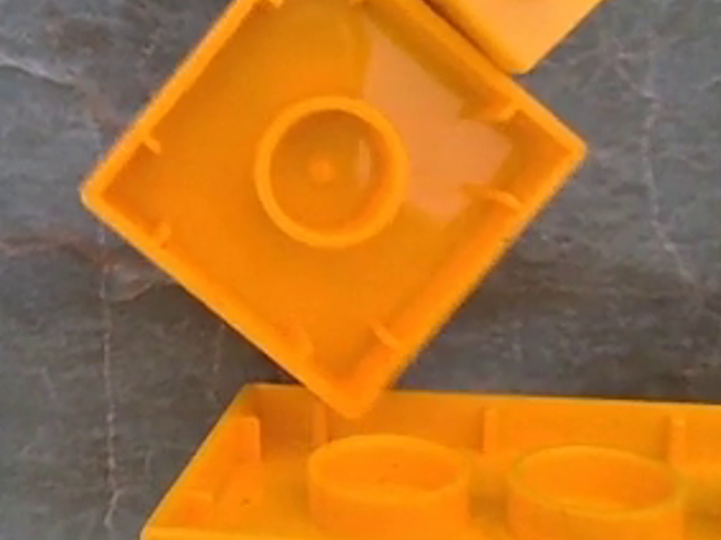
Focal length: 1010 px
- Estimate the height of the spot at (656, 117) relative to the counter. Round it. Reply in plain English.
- It's 0 cm up.
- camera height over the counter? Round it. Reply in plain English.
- The camera is at 10 cm.
